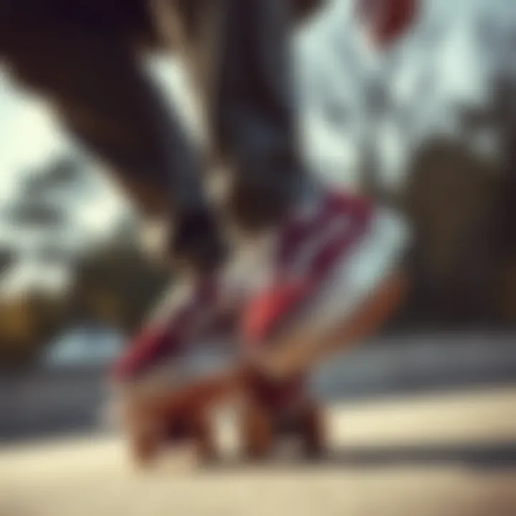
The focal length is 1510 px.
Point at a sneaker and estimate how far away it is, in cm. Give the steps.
Location: (322, 268)
Endpoints: (244, 341), (387, 209)
Apparent size = √((387 − 244)² + (341 − 209)²) = 195 px
Physical size ≈ 26.0 cm
Distance from the camera = focal length × physical size ÷ apparent size = 1510 × 26.0 ÷ 195 = 201.3 cm
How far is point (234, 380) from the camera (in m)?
2.015
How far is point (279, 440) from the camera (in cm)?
201.8
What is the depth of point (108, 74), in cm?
209.1
